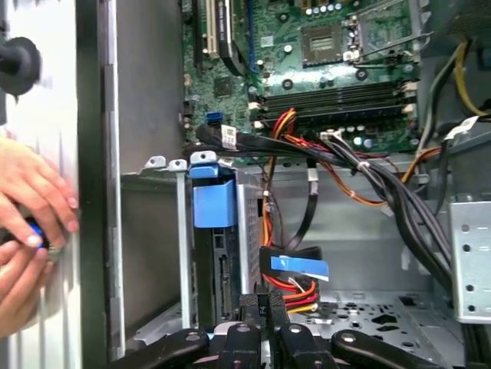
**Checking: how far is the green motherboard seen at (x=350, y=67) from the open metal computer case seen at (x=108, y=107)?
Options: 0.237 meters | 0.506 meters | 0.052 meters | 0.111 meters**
0.237 meters

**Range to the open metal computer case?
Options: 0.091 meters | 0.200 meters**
0.200 meters

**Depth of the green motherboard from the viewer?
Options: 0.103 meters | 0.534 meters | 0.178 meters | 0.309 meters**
0.309 meters

